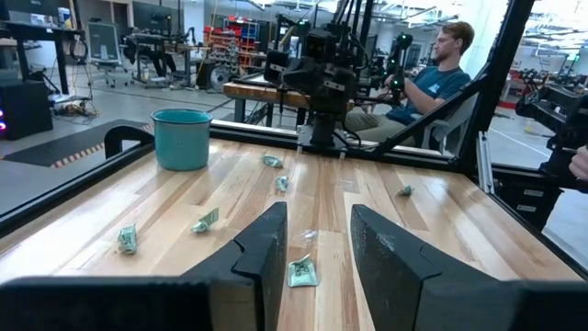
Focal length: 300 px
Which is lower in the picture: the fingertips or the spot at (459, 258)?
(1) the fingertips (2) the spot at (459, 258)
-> (2)
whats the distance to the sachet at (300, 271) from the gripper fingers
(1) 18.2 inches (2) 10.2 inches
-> (2)
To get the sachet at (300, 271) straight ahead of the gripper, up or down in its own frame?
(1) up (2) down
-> (2)
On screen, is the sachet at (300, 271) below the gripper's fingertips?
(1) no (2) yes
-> (2)
